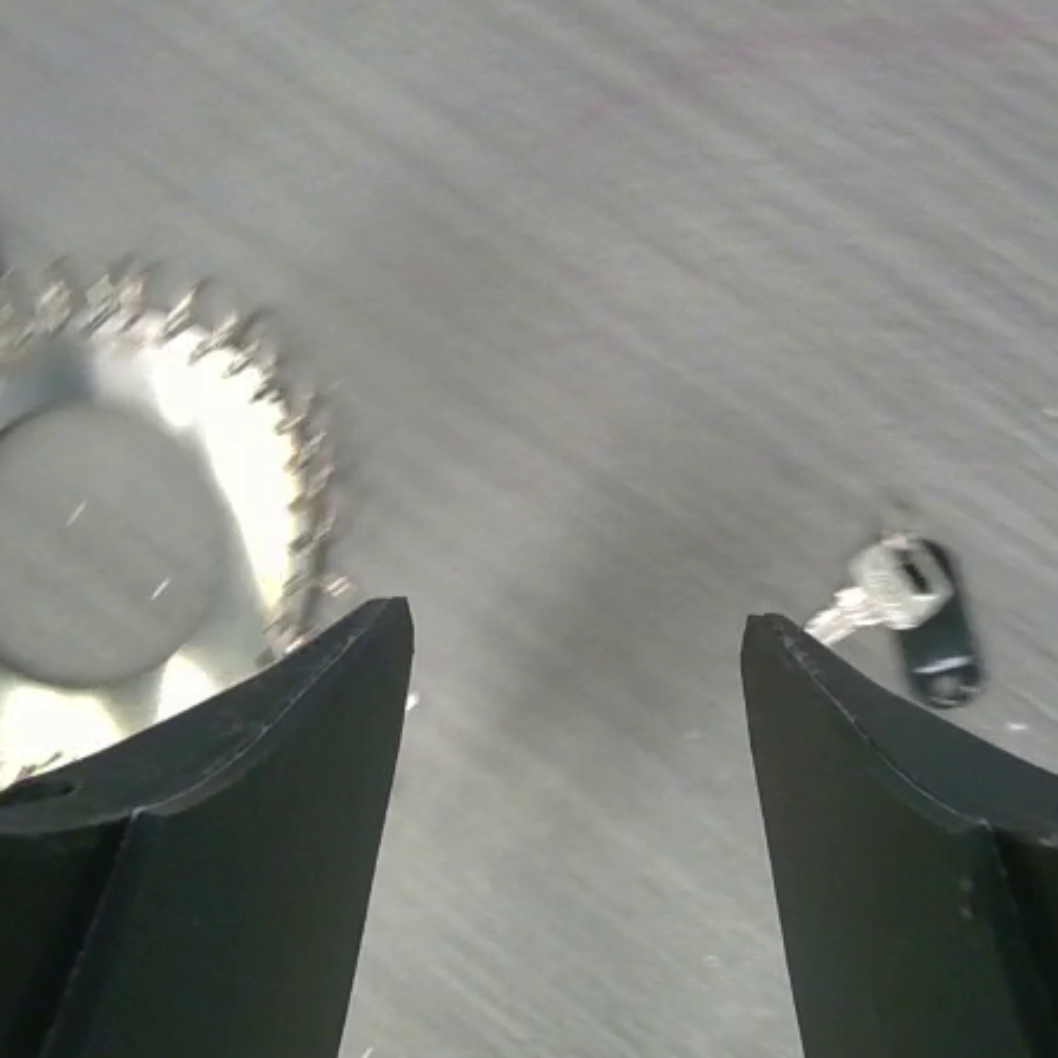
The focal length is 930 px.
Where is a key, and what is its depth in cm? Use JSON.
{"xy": [898, 590], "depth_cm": 26.2}
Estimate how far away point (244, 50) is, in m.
0.28
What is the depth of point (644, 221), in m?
0.28
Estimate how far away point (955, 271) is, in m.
0.27
